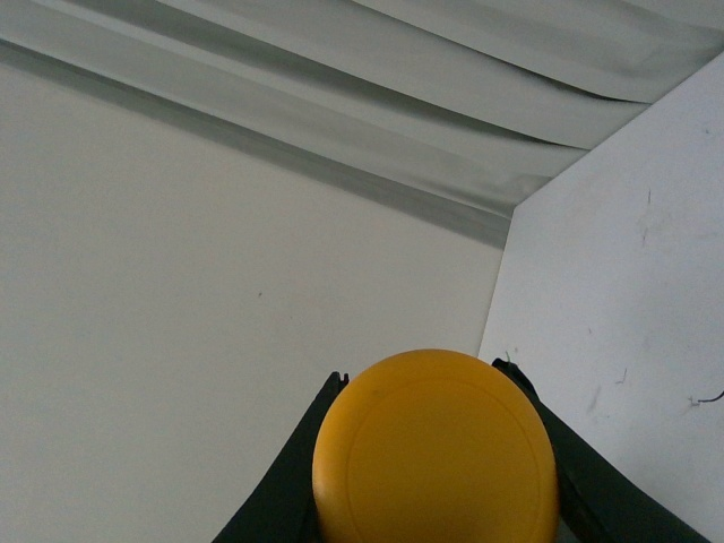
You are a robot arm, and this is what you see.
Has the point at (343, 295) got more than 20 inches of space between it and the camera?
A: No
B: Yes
B
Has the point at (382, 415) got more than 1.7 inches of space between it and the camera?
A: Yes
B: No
A
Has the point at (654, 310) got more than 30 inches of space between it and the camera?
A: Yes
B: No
B
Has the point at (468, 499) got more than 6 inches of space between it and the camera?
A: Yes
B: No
B
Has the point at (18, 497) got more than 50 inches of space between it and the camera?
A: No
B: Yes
A
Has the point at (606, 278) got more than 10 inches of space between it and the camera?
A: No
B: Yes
B
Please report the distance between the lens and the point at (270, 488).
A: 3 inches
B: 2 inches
A
